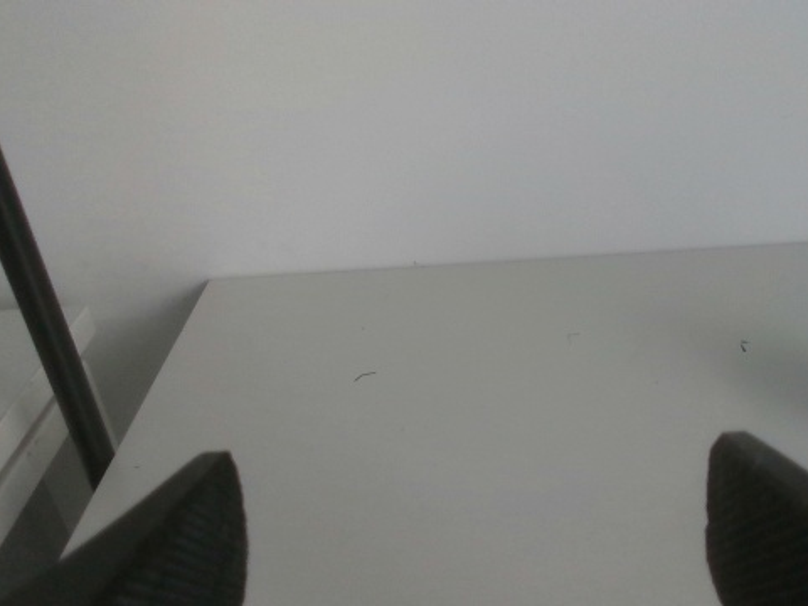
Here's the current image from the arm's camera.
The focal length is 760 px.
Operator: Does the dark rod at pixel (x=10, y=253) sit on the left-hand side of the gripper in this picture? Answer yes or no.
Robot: Yes.
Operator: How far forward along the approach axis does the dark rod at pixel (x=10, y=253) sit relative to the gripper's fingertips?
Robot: 263mm.
